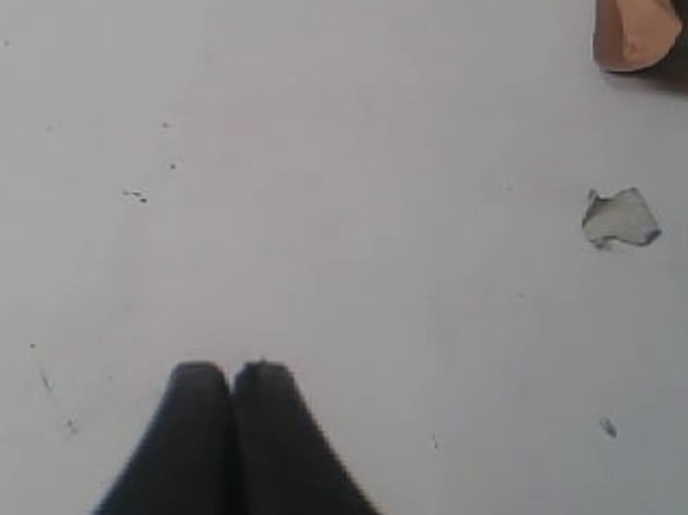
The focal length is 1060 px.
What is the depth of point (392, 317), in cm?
27.9
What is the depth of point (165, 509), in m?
0.085
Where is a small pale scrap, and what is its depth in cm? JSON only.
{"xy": [619, 217], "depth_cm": 29.8}
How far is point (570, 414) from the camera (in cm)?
25.4
